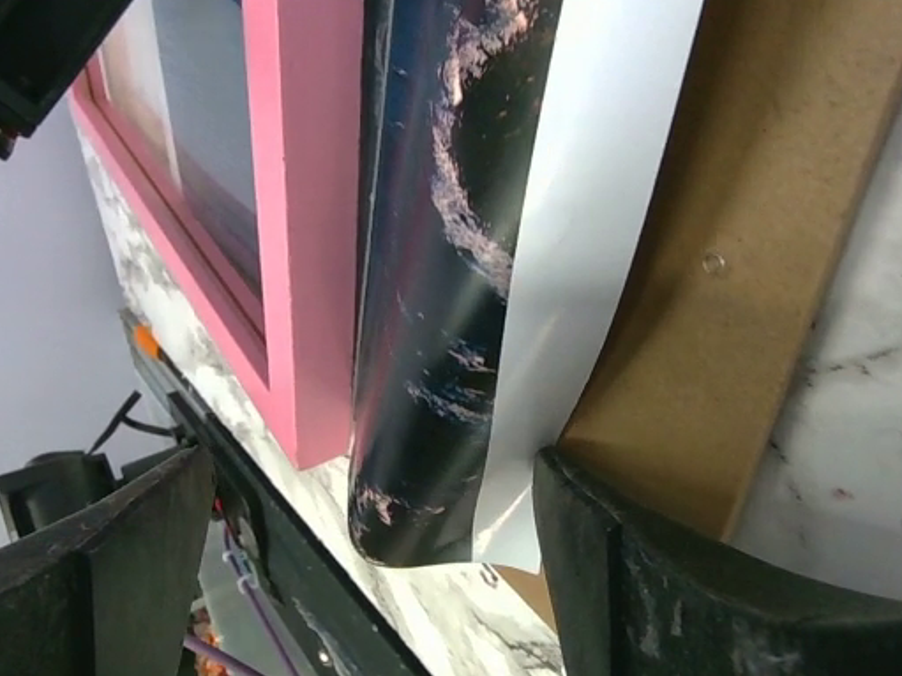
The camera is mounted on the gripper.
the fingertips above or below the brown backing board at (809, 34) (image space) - below
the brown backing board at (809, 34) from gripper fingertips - 0.106 meters
